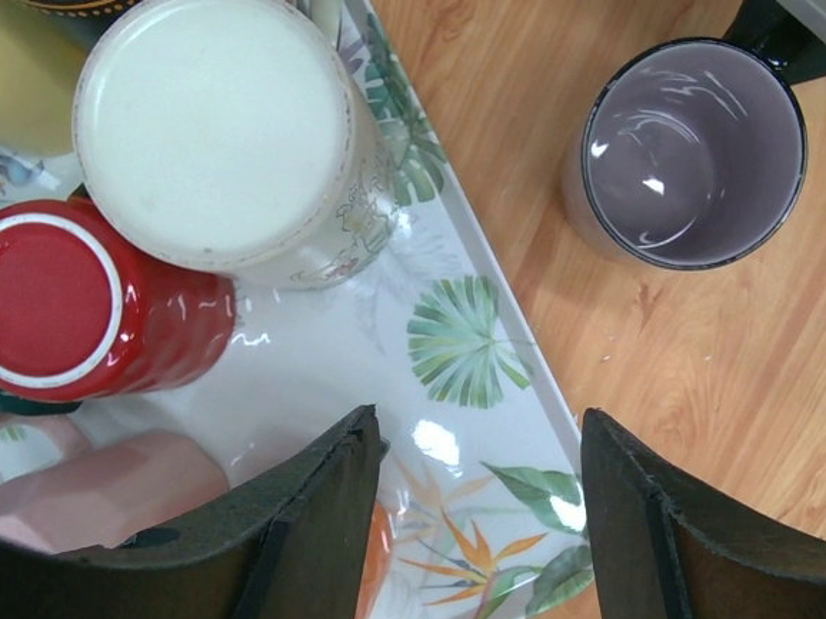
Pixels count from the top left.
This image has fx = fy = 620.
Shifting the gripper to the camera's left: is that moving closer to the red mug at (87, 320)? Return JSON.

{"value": "yes"}

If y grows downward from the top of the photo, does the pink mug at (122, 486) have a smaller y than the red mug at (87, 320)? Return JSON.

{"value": "no"}

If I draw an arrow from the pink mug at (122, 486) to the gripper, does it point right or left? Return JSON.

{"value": "right"}

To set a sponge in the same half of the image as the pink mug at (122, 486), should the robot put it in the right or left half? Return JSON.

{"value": "left"}

